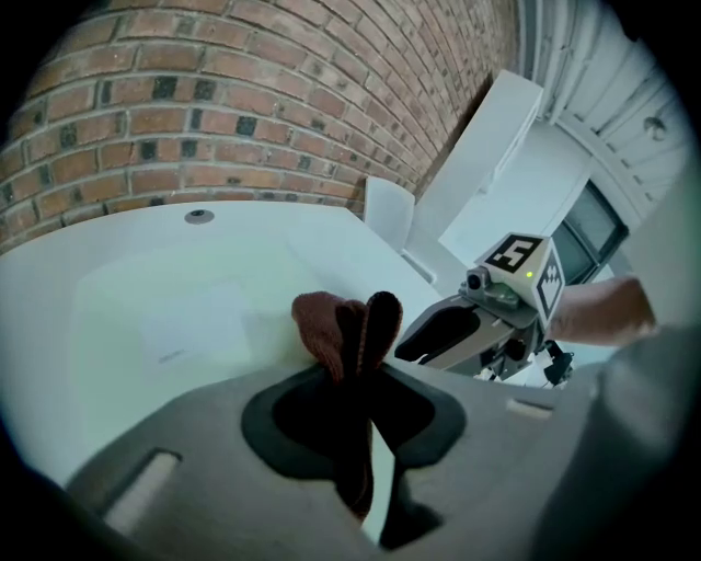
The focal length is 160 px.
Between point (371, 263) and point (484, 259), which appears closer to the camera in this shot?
point (484, 259)

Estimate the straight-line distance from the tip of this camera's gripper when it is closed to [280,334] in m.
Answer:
0.117

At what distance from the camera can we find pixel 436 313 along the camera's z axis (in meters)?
0.185

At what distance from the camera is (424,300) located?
38.3 centimetres

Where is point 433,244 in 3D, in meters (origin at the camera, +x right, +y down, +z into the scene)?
(0.505, -0.198, 0.922)

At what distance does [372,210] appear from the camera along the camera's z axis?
62.9 centimetres

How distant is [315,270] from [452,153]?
1.017m

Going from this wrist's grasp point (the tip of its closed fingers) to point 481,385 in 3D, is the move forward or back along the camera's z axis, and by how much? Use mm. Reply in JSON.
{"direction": "back", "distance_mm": 57}

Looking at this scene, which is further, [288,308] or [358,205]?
[358,205]

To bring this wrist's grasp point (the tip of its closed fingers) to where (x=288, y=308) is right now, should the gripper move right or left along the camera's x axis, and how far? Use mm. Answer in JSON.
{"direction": "left", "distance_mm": 90}

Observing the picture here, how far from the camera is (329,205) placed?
59.1 cm

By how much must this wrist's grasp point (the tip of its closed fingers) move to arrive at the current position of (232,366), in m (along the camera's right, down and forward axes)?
(-0.126, 0.037, 0.025)

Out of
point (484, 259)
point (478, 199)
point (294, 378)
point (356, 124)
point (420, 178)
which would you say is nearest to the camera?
point (294, 378)

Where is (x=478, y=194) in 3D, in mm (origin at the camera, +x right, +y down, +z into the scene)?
(1142, -740, 1153)

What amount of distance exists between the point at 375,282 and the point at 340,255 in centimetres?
9.5

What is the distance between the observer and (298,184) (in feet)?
1.452

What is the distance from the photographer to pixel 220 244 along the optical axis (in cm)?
23.0

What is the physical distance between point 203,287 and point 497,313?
338 millimetres

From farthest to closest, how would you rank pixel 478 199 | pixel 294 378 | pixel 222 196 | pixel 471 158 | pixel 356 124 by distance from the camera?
1. pixel 478 199
2. pixel 471 158
3. pixel 356 124
4. pixel 222 196
5. pixel 294 378

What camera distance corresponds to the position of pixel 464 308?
6.47 inches

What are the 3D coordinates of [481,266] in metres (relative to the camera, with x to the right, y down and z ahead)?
(0.154, -0.013, 0.163)

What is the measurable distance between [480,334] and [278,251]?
31.0 centimetres

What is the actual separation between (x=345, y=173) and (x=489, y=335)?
59.8 cm

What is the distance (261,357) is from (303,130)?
1.601 feet

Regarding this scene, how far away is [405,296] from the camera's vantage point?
1.180ft

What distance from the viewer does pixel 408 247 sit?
1.016 metres

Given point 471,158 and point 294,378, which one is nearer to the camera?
point 294,378
